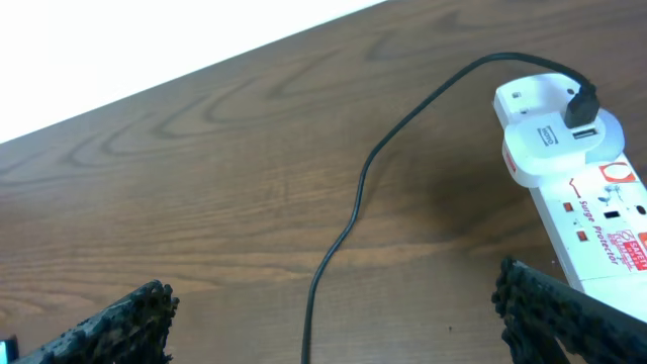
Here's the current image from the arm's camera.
The lateral shift required before the jaws line up with the socket seen at (591, 216) is 19.1 centimeters to the right.
Projected onto the approach axis, the distance from the fingertips to the white adapter seen at (546, 116) comes to 16.5 centimeters.
The approach depth from the fingertips to the socket seen at (591, 216) is about 12.8 centimeters.
Along its own axes, the gripper should go toward the white adapter seen at (546, 116) by 16.4 centimeters to the right and 1.5 centimeters up.
